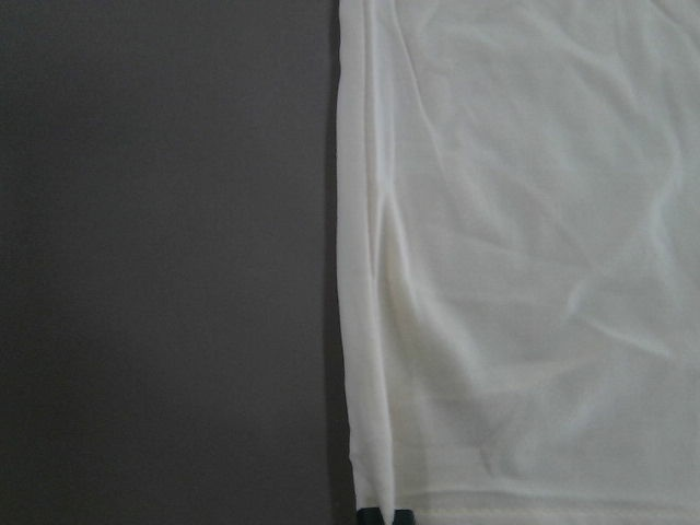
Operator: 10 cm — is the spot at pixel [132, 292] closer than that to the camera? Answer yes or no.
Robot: No
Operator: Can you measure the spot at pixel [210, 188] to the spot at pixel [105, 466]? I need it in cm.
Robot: 9.0 cm
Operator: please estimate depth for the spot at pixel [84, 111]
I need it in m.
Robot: 0.163 m
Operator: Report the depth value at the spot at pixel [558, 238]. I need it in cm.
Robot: 17.8 cm
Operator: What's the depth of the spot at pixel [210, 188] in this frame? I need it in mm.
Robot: 165 mm
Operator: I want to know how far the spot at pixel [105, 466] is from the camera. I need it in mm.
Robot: 151 mm
